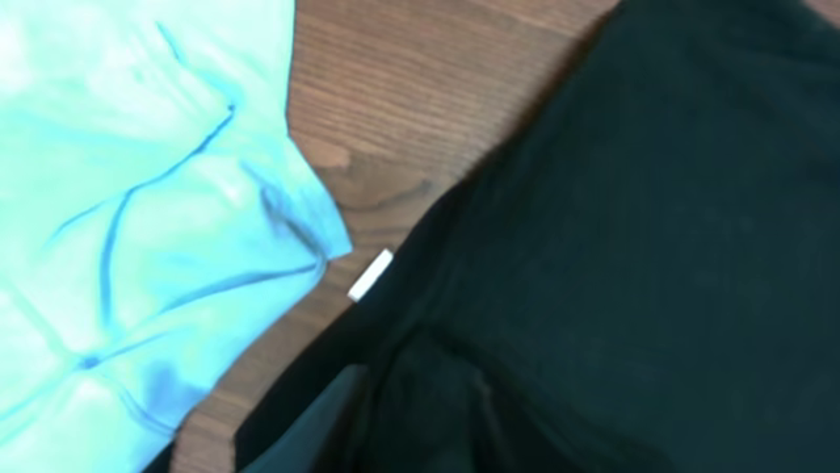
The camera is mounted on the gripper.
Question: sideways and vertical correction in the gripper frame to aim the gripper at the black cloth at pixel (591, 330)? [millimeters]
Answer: 77 right, 49 down

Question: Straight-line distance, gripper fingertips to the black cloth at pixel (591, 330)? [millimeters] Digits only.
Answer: 123

